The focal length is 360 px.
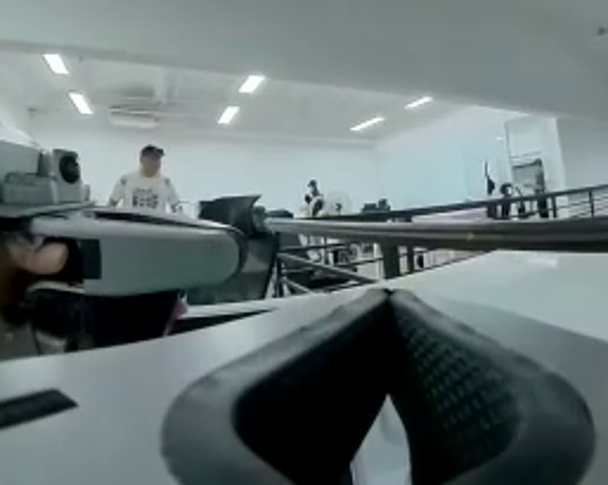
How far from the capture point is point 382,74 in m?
2.925

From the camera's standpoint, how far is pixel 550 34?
340.3 cm

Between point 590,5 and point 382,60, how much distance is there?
303.1cm

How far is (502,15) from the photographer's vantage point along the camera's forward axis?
3.053 metres

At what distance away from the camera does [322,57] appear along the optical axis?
2720mm

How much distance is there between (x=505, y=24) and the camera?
309.8 centimetres

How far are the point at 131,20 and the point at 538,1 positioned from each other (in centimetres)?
428.6

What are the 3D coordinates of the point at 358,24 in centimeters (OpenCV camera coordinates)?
(40.4, -186.2, 269.7)

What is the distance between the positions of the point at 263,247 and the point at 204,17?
198.5cm

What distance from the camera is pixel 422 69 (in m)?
3.027

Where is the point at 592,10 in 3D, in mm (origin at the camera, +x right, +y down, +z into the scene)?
(3580, -2701, 2839)

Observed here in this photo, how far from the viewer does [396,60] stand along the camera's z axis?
2911 millimetres

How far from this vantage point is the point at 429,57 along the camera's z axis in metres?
2.995

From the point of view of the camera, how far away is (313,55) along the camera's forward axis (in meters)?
2.694

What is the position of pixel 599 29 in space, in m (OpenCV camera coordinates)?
(4.015, -2.675, 3.168)

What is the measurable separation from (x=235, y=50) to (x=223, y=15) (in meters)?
0.293
